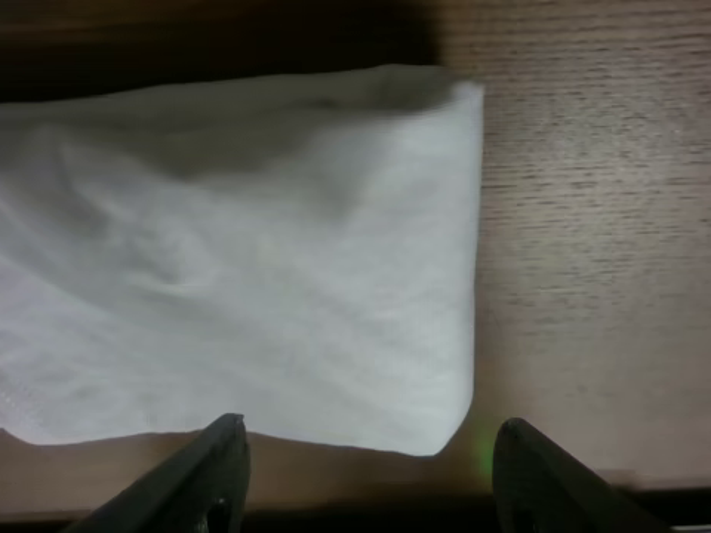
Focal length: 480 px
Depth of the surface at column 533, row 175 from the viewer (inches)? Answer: 5.7 in.
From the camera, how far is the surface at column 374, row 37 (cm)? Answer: 11.8 cm.
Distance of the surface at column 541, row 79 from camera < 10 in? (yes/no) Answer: Yes.
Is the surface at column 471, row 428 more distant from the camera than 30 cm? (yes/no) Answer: No.
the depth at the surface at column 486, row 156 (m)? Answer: 0.140 m.
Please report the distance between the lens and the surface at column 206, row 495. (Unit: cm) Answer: 7.4 cm.
